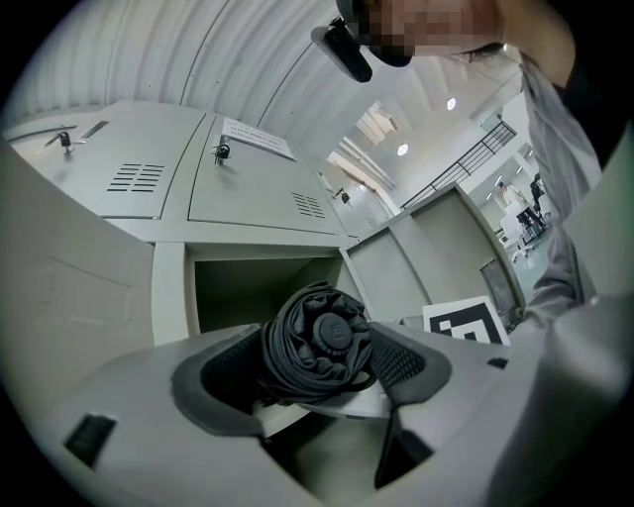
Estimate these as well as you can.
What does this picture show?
A gripper holds a folded black umbrella in front of an open compartment in a bank of light grey lockers.
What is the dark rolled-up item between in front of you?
It is between the two black pads of the gripper's jaws.
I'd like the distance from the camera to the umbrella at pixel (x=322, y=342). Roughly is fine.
9 cm.
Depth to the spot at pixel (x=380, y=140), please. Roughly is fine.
406 cm.
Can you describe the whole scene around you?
Your gripper is holding a folded black umbrella by an open locker compartment, with closed locker doors that have vents and keys in their locks above it. A person in grey sleeves is close by on the right, with a black and white square marker near their arm. Behind them is a bright indoor space with a dark railing and ceiling lights.
